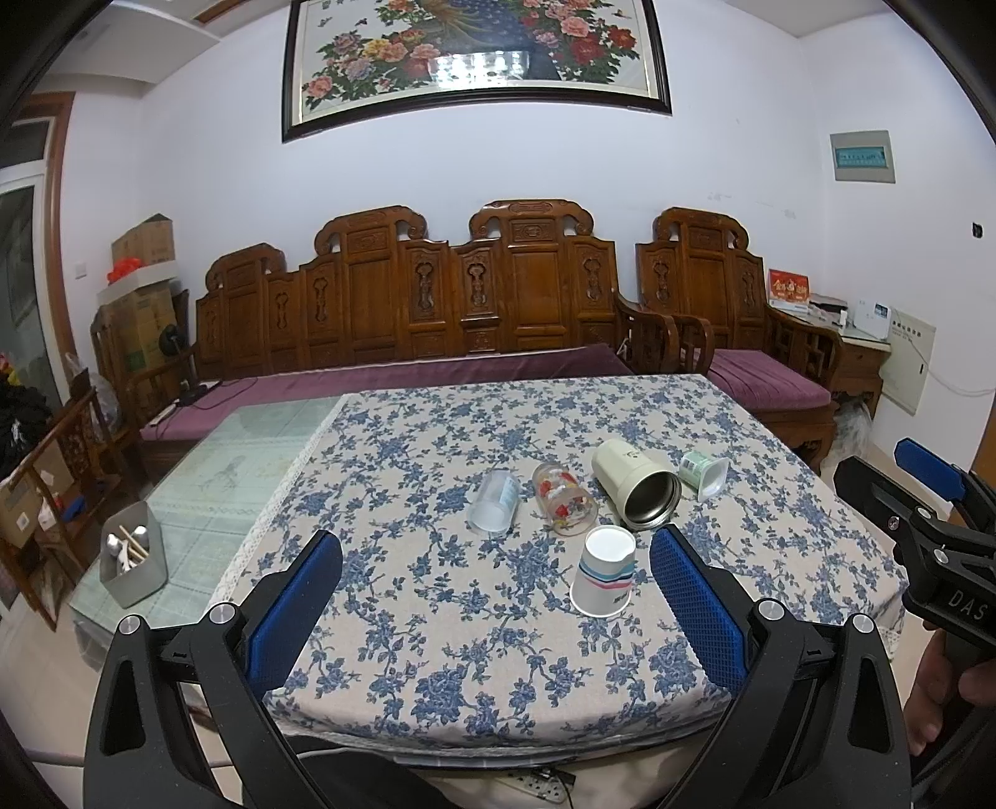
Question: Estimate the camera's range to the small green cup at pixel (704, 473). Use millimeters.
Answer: 505 millimeters

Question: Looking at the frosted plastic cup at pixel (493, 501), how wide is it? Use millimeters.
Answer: 54 millimeters

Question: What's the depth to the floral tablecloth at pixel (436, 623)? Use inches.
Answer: 14.8 inches

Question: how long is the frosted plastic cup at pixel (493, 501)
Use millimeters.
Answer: 97 millimeters

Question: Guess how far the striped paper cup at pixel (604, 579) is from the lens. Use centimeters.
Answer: 34.7 centimeters

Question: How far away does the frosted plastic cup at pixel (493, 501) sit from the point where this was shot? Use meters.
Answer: 0.480 meters

